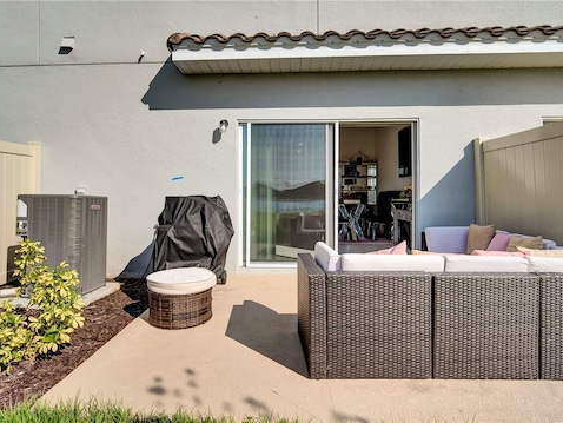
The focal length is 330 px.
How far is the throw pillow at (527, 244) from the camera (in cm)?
326.8
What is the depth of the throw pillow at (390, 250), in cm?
268.6
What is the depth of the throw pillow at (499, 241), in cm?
362.3
